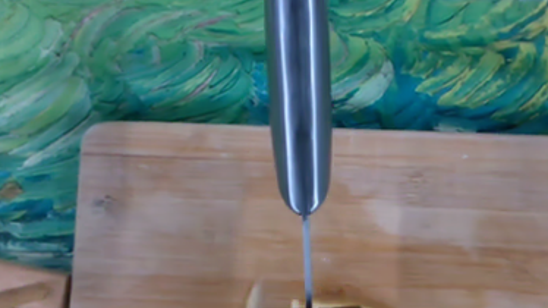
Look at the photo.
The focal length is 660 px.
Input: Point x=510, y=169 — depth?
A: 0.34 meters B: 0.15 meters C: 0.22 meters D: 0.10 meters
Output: A
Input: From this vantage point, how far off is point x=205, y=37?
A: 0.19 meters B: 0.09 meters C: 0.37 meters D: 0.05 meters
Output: C
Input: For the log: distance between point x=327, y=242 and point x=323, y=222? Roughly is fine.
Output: 0.01 meters
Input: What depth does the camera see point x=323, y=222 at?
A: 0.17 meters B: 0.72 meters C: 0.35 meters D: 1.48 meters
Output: C
